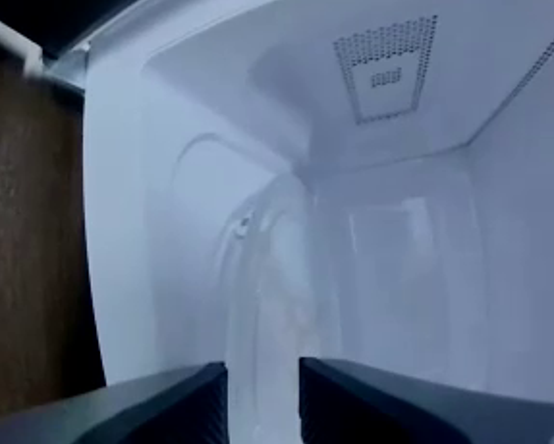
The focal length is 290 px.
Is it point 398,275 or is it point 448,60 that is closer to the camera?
point 448,60

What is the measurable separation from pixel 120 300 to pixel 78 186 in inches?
2.25

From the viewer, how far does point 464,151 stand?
270 mm

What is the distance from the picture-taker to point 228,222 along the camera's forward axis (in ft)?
0.461

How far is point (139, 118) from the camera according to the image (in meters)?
0.084

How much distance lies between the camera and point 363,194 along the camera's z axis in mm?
324

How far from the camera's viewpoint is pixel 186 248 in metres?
0.106

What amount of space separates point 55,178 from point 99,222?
0.117 ft

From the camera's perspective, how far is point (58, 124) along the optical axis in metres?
0.099

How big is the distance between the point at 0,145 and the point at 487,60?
232mm

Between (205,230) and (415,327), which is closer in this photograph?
(205,230)

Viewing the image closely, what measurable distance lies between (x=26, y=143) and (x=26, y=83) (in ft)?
0.083

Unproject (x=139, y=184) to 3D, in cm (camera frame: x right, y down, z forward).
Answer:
(-4.2, -1.2, 8.3)

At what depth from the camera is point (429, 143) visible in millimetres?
270

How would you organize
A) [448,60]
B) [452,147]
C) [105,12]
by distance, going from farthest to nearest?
[452,147], [448,60], [105,12]

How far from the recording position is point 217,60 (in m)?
0.094

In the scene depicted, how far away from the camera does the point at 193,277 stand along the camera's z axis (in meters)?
0.109

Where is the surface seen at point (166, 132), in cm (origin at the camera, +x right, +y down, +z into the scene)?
(-3.9, -3.2, 9.7)

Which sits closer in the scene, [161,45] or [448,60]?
[161,45]

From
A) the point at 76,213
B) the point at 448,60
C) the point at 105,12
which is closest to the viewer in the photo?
the point at 105,12

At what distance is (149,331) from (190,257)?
34mm

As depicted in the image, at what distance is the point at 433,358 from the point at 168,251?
0.321m

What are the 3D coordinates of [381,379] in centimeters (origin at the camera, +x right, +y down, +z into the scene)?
(3.0, 4.4, 7.4)
